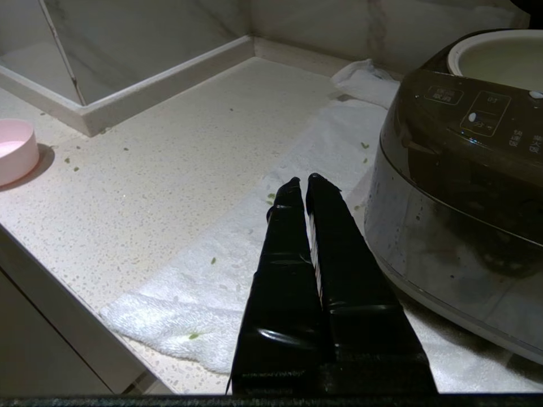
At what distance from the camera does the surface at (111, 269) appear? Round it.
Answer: 39 cm or so.
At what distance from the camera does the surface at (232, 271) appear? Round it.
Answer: 37 cm or so.
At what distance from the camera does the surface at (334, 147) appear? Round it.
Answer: 53 cm or so.
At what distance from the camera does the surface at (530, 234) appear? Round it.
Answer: 19 cm or so.
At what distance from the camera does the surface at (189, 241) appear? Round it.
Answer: 41 cm or so.
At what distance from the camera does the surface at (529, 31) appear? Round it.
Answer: 39 cm or so.
